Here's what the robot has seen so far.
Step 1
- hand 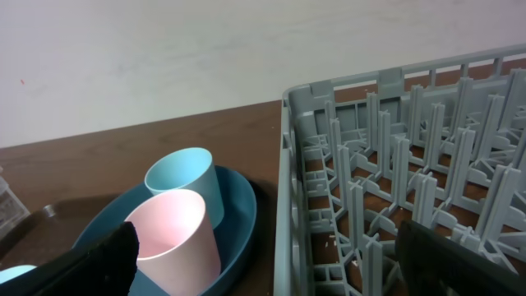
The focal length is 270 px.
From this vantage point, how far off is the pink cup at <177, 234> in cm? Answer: approx. 25.8 cm
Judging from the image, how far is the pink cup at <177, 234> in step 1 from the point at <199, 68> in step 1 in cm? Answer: approx. 41.0 cm
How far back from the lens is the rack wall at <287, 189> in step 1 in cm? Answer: approx. 20.2 cm
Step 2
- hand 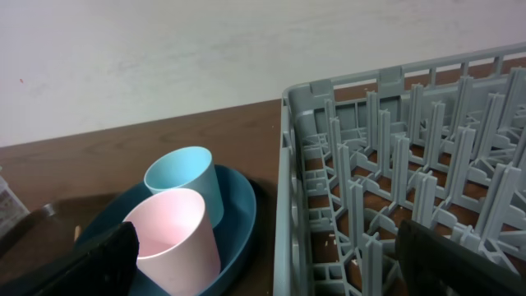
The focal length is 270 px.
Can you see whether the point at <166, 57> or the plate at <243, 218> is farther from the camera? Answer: the point at <166, 57>
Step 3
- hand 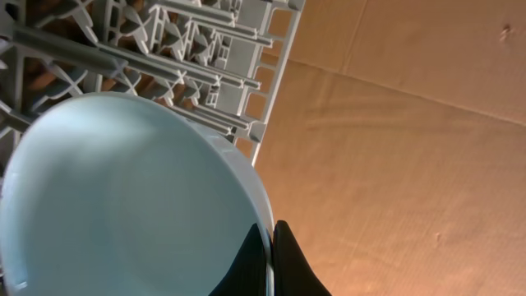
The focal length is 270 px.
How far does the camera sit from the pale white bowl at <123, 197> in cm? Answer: approx. 13.2 cm
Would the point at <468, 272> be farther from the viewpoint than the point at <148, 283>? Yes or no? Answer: yes
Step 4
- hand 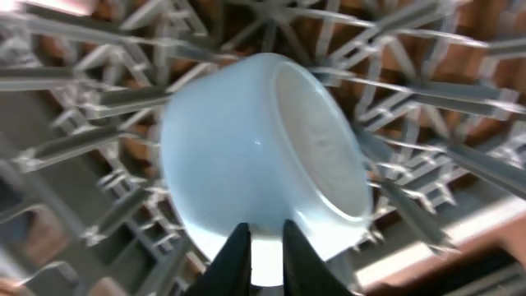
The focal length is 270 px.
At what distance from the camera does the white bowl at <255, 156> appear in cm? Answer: approx. 9.6 cm
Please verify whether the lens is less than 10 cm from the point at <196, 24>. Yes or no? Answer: no
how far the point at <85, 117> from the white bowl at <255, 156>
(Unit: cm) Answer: approx. 19.0 cm
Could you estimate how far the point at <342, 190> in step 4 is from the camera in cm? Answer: approx. 12.7 cm
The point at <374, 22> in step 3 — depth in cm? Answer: approx. 42.7 cm
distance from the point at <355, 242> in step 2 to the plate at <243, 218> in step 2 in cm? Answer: approx. 12.4 cm
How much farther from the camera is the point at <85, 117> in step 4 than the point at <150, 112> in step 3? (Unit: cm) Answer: 11.2 cm
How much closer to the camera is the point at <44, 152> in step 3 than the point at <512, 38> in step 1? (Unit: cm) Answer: 37.8 cm
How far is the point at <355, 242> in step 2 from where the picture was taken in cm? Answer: approx. 24.3 cm
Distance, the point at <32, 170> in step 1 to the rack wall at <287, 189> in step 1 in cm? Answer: approx. 65.7 cm
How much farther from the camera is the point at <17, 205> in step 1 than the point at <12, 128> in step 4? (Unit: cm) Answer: 21.0 cm
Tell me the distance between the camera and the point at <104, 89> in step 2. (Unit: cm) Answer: approx. 64.0 cm
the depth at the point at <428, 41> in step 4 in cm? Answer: approx. 17.1 cm
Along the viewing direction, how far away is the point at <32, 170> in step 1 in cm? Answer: approx. 58.9 cm
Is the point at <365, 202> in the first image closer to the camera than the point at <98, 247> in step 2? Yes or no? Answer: no
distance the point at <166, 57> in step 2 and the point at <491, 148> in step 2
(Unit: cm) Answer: approx. 58.3 cm
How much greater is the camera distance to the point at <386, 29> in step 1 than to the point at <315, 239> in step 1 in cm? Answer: approx. 22.6 cm
